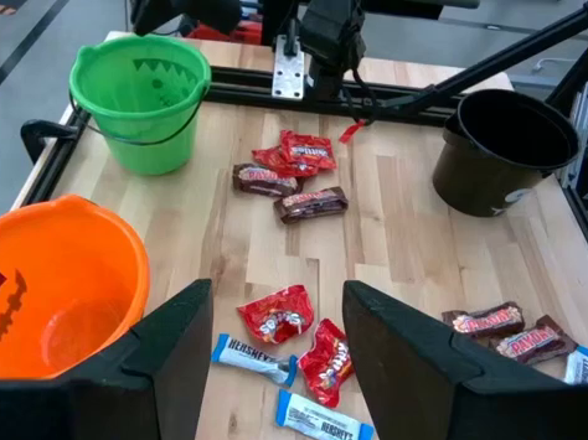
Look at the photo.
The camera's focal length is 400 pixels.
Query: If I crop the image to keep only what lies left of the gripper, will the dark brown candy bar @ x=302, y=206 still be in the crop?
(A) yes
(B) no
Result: (B) no
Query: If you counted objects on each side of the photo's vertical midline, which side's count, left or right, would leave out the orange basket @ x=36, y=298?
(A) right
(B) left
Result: (A) right
